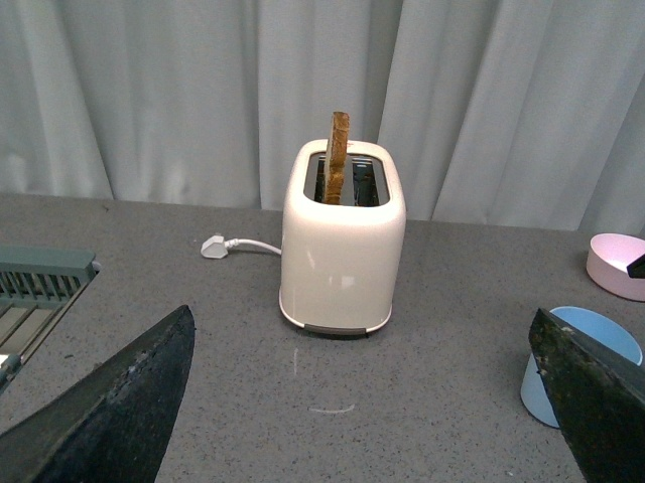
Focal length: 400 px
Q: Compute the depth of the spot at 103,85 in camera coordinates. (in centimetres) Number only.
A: 64.3
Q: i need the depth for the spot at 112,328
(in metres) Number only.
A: 0.475
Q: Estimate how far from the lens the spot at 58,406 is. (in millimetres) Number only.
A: 65
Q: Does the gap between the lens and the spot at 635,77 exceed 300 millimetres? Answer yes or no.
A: Yes.
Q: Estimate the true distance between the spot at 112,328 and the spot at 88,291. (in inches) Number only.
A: 3.6
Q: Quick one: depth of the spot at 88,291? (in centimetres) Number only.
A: 53.0
